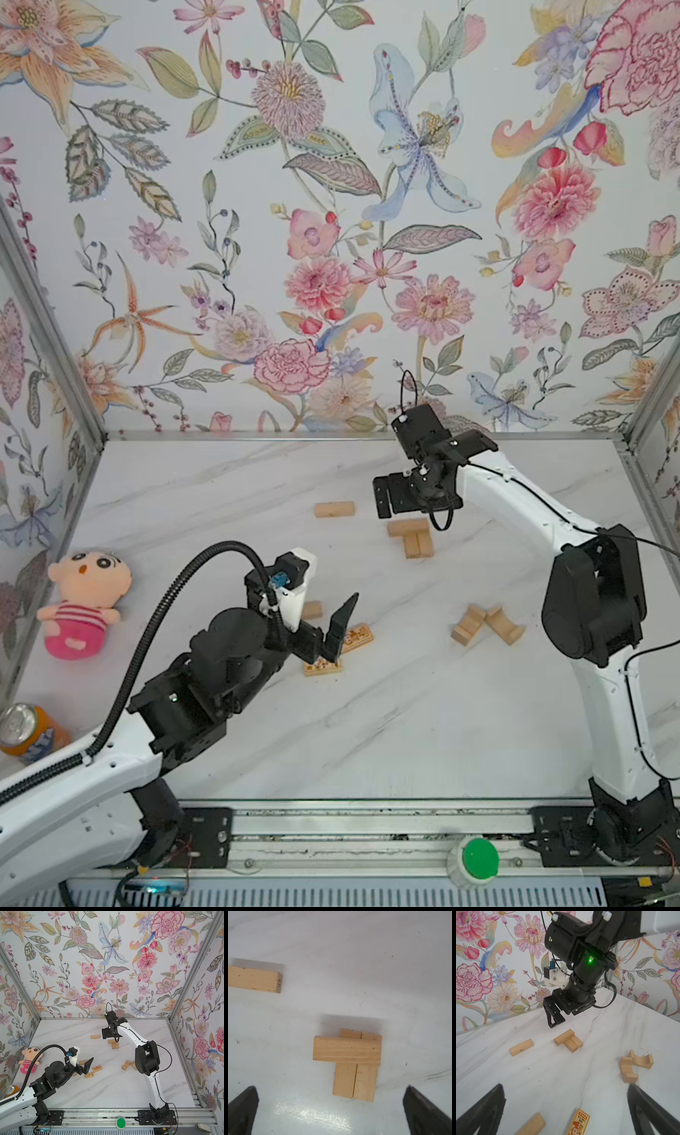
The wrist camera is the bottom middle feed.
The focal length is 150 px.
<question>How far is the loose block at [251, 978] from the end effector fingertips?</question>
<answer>approximately 0.163m</answer>
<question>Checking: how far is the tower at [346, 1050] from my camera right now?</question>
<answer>approximately 0.167m</answer>
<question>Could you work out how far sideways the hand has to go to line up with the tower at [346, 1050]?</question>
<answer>0.021m right</answer>
